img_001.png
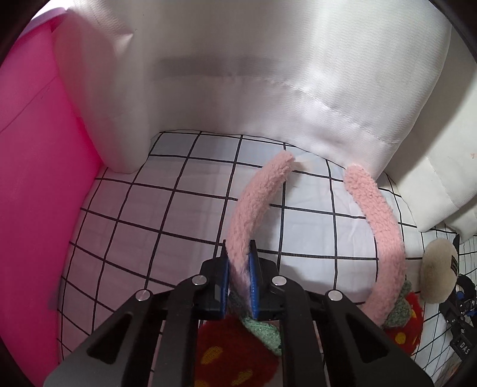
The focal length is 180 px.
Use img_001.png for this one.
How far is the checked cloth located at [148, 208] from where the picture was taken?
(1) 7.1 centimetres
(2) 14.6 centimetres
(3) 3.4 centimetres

2

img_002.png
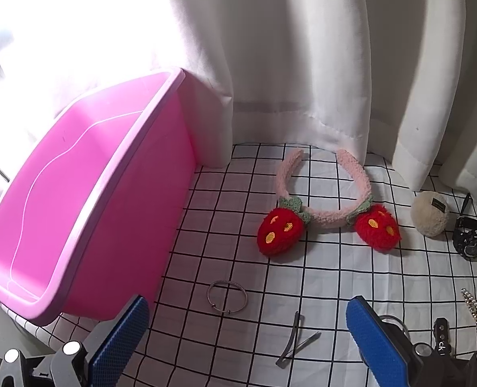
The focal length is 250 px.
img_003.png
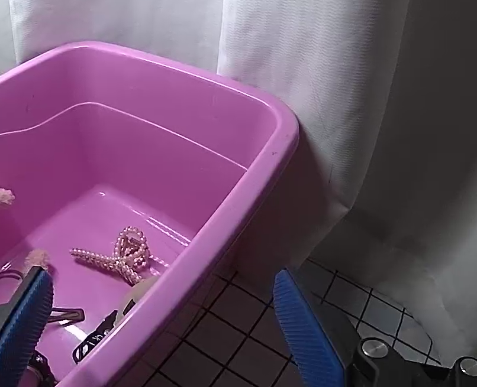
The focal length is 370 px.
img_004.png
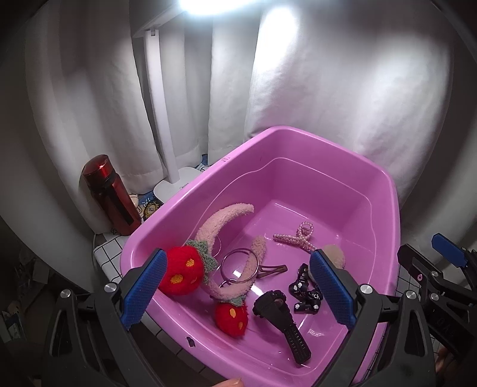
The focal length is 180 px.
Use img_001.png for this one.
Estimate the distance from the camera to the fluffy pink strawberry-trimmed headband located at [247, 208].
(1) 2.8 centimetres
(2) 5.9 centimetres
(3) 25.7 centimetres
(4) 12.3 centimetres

4

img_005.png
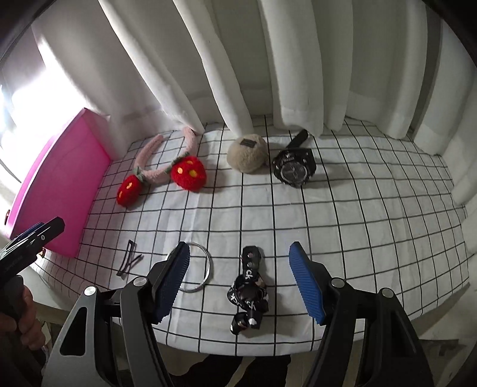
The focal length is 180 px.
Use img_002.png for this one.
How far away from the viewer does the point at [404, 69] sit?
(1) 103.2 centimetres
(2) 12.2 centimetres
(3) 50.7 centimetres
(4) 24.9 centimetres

4

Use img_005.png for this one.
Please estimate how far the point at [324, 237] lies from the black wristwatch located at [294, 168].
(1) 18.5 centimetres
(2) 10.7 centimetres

2

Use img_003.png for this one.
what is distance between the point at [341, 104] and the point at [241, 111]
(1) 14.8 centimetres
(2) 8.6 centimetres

2

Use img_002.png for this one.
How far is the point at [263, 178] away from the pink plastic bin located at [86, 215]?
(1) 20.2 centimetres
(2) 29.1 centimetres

2

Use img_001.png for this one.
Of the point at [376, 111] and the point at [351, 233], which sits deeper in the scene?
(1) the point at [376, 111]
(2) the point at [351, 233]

2

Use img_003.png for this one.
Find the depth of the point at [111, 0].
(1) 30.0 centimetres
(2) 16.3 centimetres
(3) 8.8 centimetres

1

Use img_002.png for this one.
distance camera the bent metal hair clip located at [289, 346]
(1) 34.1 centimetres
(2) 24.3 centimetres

2

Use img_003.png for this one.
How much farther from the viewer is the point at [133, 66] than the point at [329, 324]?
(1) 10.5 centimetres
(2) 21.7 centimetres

2

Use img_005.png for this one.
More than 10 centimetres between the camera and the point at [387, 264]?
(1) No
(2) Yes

2

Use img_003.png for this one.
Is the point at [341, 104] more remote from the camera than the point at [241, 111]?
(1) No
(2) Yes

1

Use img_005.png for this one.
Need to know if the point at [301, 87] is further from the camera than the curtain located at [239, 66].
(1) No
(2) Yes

1

